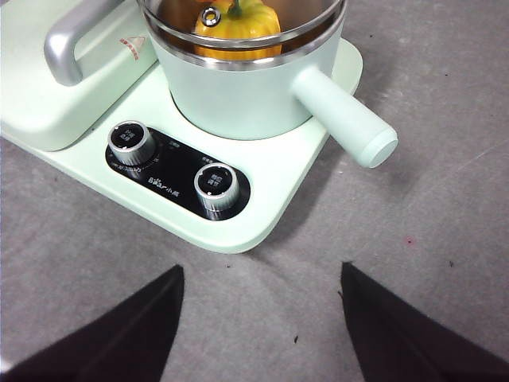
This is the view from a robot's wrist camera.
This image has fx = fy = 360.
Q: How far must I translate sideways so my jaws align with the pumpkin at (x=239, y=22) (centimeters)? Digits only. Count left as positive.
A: 1.8
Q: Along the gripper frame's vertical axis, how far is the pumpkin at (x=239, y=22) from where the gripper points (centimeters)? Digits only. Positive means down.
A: -9.4
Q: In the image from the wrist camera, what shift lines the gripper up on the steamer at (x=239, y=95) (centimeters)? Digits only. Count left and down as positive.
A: [1.6, -4.1]
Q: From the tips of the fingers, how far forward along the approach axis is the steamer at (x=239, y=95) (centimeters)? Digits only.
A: 16.7
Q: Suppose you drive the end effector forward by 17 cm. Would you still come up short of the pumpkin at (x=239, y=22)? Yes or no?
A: yes
